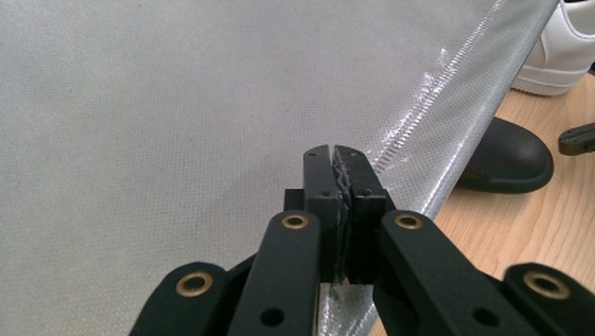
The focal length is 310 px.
[request] Check which of the spot at (x=104, y=67) and the spot at (x=581, y=19) is farther from the camera.
[reply] The spot at (x=581, y=19).
[request] Of the spot at (x=579, y=107) and the fabric at (x=175, y=104), which has the smaller depth?
[reply] The fabric at (x=175, y=104).
[request] How far is the spot at (x=187, y=199) from me, looking through this camera?
[reply] 13.0cm.
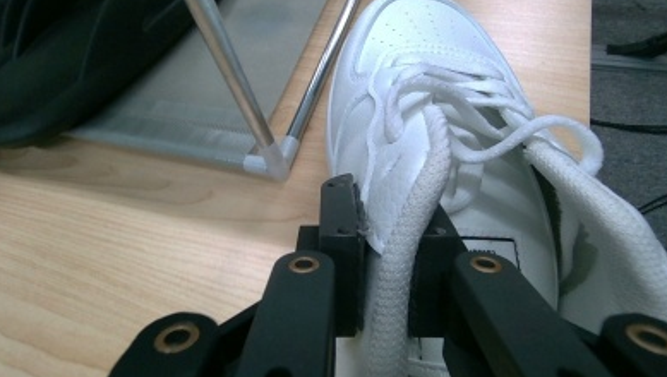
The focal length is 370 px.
[request] Check which of the spot at (x=174, y=254) and the spot at (x=81, y=93) is farther from the camera.
[reply] The spot at (x=81, y=93).
[request] Of the spot at (x=246, y=211) and the spot at (x=198, y=107), which has the smaller depth?
[reply] The spot at (x=246, y=211).
[request] How far is the spot at (x=511, y=12) from me, looking through this camera?
[reply] 27.4cm.
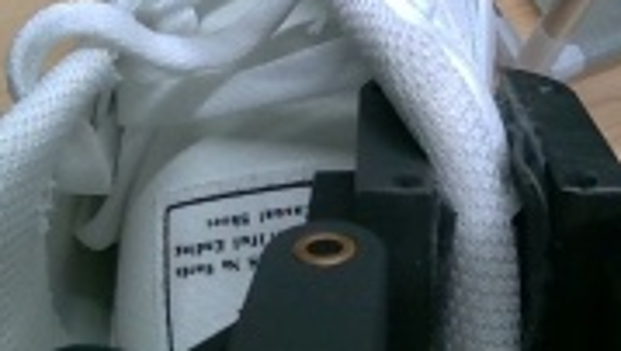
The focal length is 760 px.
[request] Check which of the spot at (x=411, y=36) and the spot at (x=542, y=64) is farther from the camera.
[reply] The spot at (x=542, y=64).
[request] Of the spot at (x=39, y=1) and the spot at (x=282, y=133), which has the smaller depth?
[reply] The spot at (x=282, y=133).
[request] How far is the spot at (x=529, y=251) from me, looking through this camera?
[reply] 8.6cm.
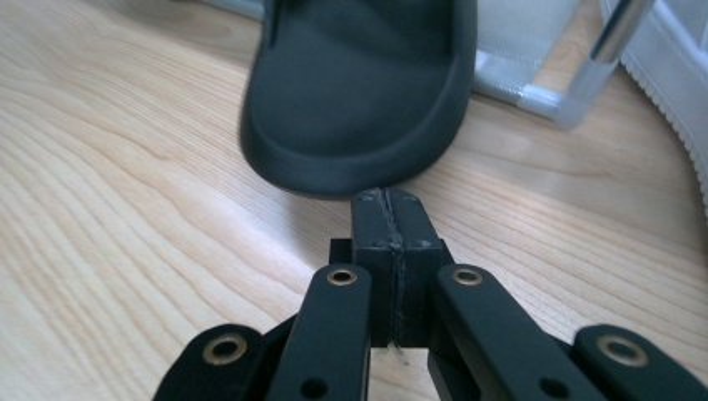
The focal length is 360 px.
[request] Check which of the spot at (x=450, y=309) and the rack leg at (x=596, y=67) is farther from the camera.
[reply] The rack leg at (x=596, y=67).
[request] Of the spot at (x=264, y=84) and the spot at (x=257, y=179), which has the smaller depth?
[reply] The spot at (x=264, y=84).
[request] How far is the spot at (x=424, y=338) from me, looking through this camera?
[reply] 8.0cm.
